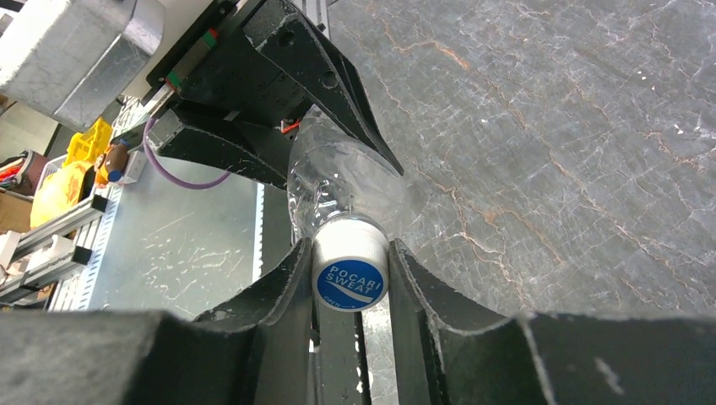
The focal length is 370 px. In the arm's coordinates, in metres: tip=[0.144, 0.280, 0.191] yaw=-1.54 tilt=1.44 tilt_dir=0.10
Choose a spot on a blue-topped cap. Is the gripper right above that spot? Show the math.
Blue-topped cap: at (349, 280)
Where the gripper would land: (459, 328)
Offset right in the image ≈ 0.003 m
Offset up in the image ≈ -0.018 m, after correcting for the viewing angle (in raw pixels, the point is above the landing spot)
Image right, in the arm's axes = (cos(yaw), sin(yaw)) = (cos(-1.54), sin(-1.54)) = (0.031, -1.000)
Image up, in the arm's axes = (-sin(yaw), cos(yaw)) = (1.000, 0.031)
Move = offset right × image right + offset up × image up = 0.003 × (0.031, -1.000) + (-0.018) × (1.000, 0.031) = (-0.018, -0.004) m
New position = tip + move = (0.144, 0.280) + (-0.018, -0.004) = (0.126, 0.276) m
Distance to move = √((-0.018)² + (-0.004)²) = 0.018 m
Lined up (within 0.02 m)? 0.018 < 0.02, so yes
